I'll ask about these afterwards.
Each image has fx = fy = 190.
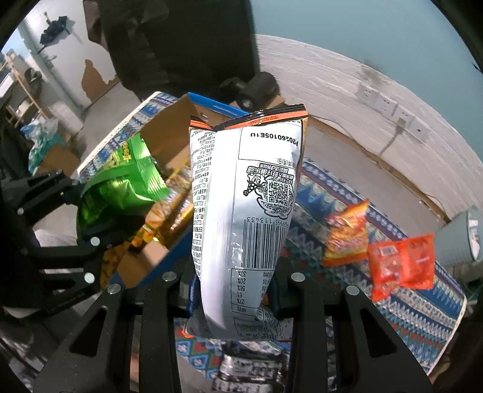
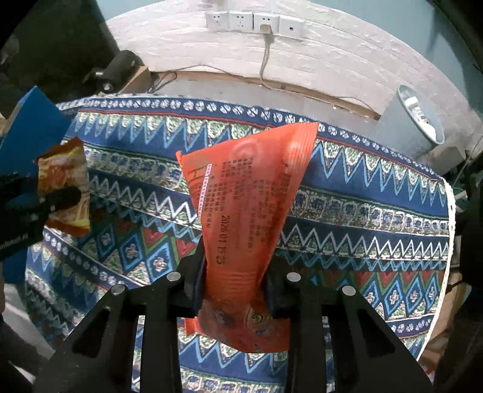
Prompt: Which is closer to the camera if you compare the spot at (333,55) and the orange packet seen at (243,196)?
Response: the orange packet seen at (243,196)

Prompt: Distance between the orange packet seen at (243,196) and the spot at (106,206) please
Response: about 6.9 inches

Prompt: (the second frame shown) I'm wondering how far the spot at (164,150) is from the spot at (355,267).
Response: about 9.0 inches

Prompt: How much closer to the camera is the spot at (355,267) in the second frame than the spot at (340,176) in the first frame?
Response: 22.6 inches

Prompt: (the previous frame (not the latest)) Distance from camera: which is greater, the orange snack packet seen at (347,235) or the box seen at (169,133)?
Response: the box

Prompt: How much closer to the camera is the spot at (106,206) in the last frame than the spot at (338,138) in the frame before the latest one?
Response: 24.1 inches

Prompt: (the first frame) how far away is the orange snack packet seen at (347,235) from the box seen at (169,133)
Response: about 14.8 inches

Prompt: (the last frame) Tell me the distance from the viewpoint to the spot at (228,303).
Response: about 3.1 inches

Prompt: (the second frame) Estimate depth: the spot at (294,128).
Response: about 3.5 inches

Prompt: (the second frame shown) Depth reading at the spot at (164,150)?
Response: about 7.3 inches

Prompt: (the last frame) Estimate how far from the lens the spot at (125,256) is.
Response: about 6.3 inches

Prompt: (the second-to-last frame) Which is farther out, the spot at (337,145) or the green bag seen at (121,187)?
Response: the spot at (337,145)

